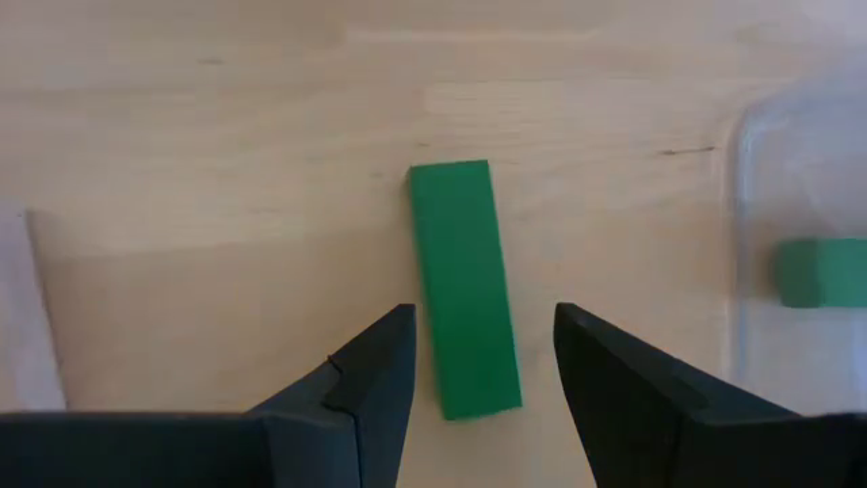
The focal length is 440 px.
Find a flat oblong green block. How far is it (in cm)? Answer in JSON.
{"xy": [465, 288], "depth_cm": 11.8}
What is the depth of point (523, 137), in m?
0.14
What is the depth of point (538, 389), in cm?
13.7
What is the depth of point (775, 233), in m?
0.17
